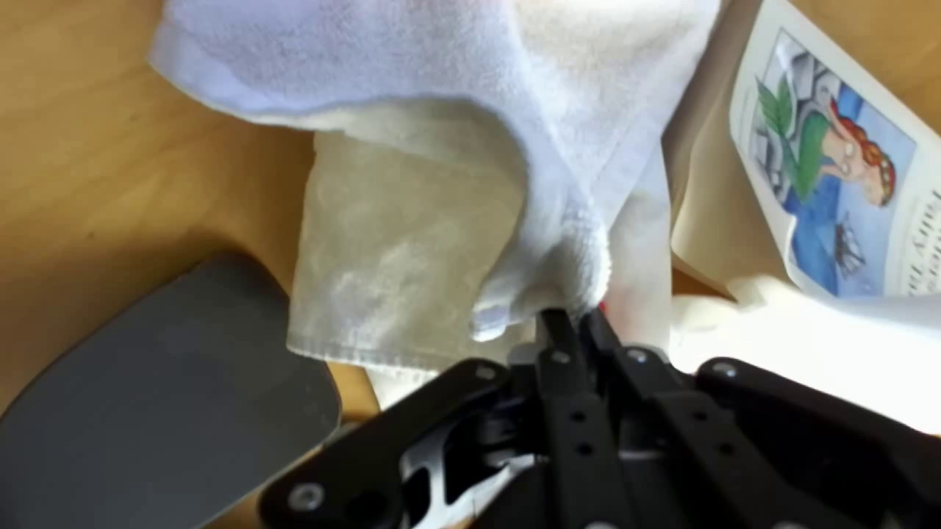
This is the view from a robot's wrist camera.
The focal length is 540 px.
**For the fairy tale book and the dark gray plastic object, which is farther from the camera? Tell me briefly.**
the fairy tale book

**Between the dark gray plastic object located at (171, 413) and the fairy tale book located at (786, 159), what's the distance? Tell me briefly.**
The distance is about 27.9 centimeters.

